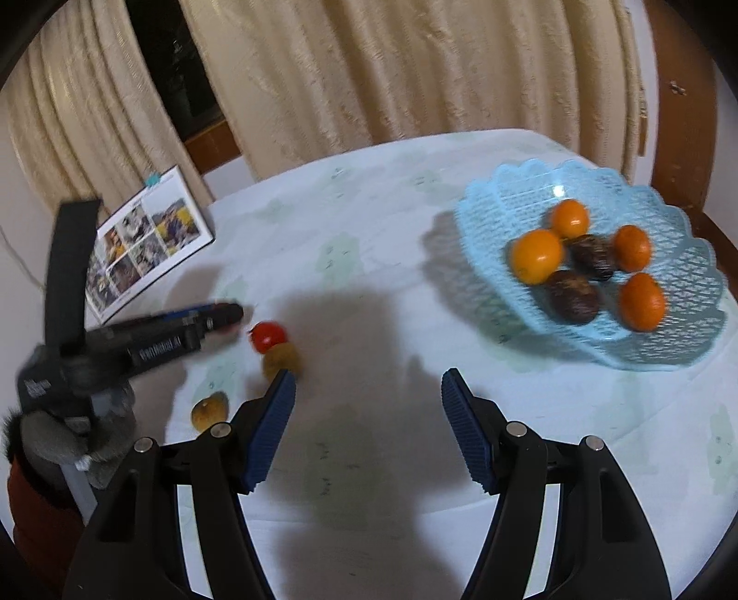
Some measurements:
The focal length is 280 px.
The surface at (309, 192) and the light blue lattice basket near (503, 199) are 28.8 cm apart.
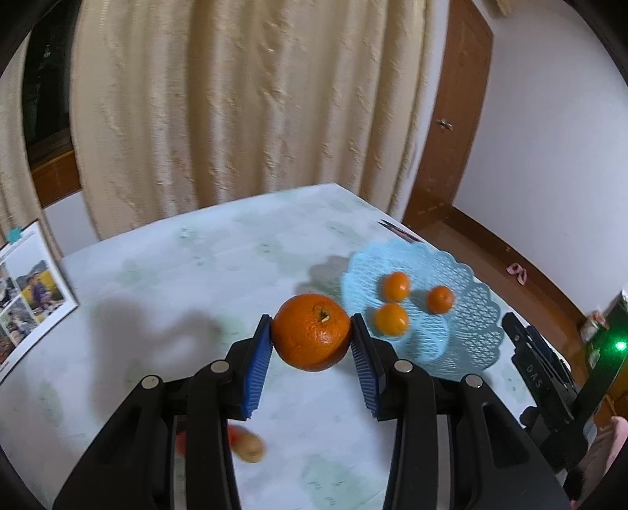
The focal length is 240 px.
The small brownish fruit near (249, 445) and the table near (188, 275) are 23.7 cm apart.
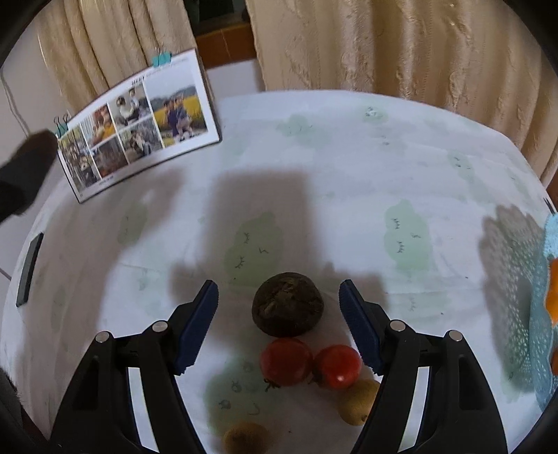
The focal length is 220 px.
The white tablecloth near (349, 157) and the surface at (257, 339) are 19.2 cm apart.
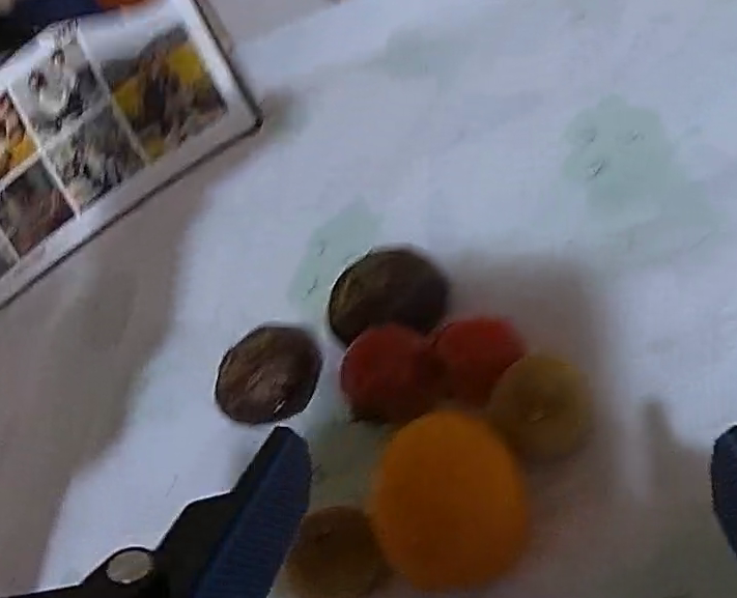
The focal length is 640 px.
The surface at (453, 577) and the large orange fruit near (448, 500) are 1.9 cm apart.
